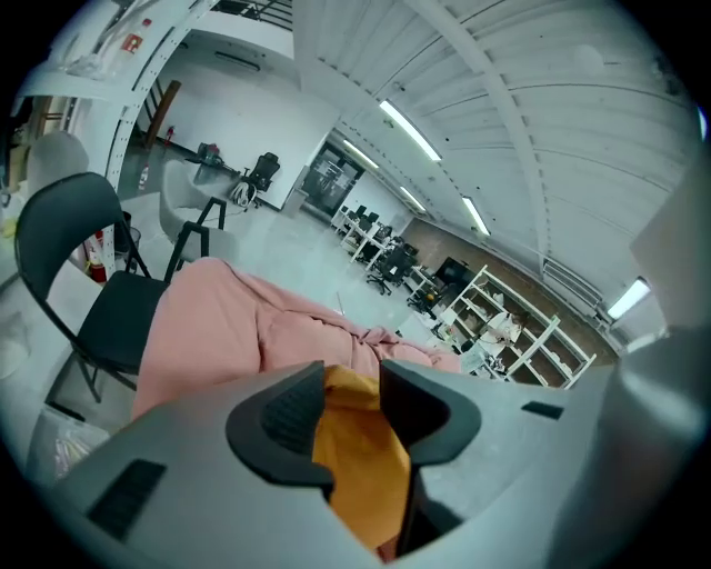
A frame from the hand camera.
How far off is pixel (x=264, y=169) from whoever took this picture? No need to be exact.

278 cm.

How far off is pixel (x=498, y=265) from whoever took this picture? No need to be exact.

346 cm.

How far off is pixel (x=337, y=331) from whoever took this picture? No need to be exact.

24 cm.

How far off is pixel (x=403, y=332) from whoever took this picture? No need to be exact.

226 cm.

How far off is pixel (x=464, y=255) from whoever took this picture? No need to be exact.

419 cm.

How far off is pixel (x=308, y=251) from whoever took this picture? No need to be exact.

288 cm.

